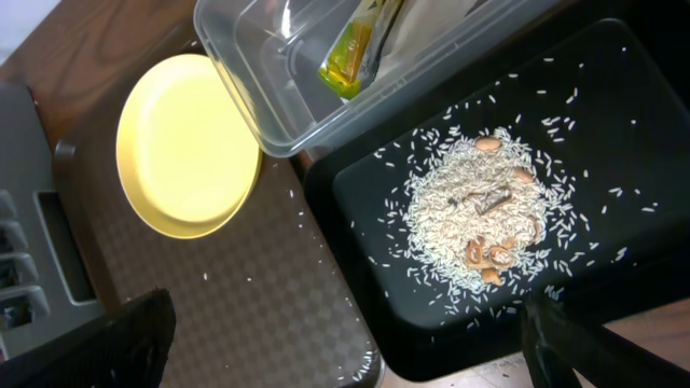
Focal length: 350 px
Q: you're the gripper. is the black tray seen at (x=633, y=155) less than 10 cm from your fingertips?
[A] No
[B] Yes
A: A
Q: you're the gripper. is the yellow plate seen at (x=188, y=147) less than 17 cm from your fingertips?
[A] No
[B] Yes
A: A
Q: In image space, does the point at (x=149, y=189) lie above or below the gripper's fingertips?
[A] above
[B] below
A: A
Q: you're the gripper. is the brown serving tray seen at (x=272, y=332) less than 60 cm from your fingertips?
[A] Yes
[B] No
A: A
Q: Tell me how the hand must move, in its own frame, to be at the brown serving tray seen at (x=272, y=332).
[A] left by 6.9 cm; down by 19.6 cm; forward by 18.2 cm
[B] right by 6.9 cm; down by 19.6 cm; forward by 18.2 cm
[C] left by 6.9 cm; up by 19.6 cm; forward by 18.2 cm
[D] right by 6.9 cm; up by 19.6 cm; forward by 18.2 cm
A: A
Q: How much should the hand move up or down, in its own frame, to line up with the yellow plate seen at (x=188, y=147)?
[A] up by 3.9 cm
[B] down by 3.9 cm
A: B
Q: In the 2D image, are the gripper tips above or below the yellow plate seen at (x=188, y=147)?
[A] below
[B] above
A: A
